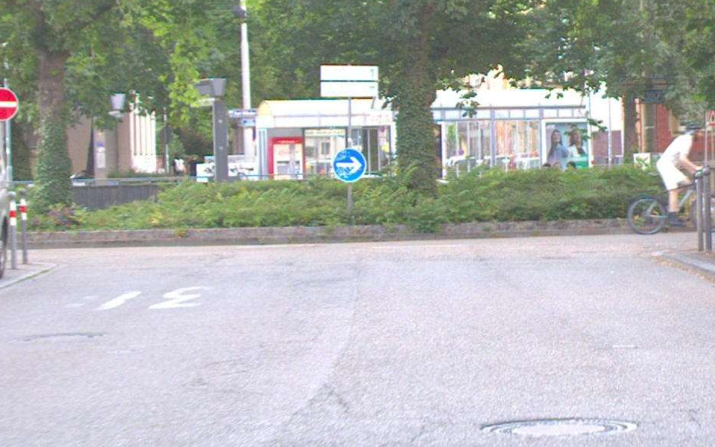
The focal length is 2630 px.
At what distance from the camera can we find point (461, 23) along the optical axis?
48.8 meters

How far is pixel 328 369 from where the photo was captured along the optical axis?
1756cm

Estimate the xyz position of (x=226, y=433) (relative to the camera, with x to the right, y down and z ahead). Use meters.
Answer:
(-0.68, 1.08, 13.77)

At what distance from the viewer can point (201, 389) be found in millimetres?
16703

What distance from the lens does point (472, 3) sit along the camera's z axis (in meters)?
50.0

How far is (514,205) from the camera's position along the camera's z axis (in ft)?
152

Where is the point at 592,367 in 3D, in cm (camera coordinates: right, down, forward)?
(155, 95, 1739)

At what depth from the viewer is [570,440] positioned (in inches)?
516

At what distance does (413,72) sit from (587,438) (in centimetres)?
3535

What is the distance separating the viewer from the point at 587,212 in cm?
4642

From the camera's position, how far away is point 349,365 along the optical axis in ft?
59.2

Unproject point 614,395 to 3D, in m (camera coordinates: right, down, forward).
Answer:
(1.50, 1.00, 15.32)

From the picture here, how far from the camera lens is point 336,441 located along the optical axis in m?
13.1
